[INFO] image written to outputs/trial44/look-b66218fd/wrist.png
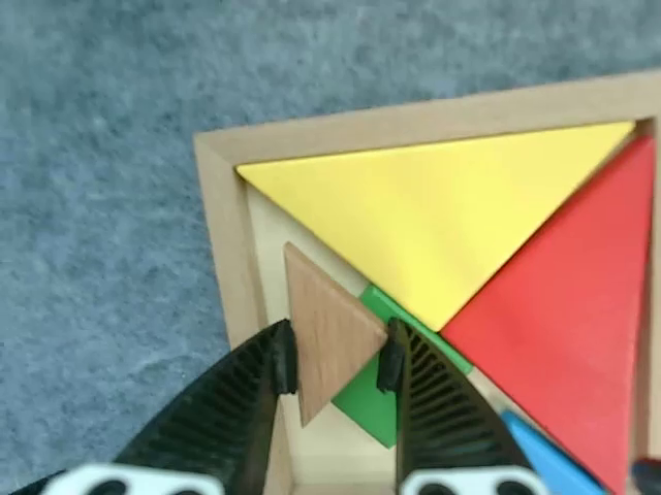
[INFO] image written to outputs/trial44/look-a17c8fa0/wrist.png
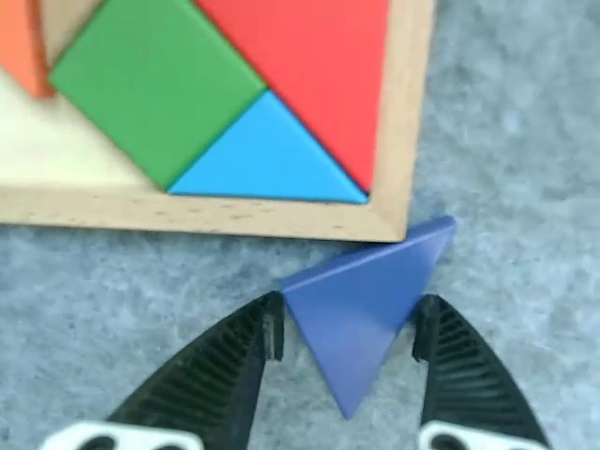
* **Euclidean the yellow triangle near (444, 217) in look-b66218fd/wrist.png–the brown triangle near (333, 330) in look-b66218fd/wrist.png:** 4.0 cm
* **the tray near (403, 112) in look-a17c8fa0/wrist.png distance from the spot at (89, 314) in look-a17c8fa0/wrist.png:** 10.3 cm
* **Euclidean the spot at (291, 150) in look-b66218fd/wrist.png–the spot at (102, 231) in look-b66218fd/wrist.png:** 6.7 cm
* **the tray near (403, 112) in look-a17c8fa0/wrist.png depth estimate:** 9.3 cm
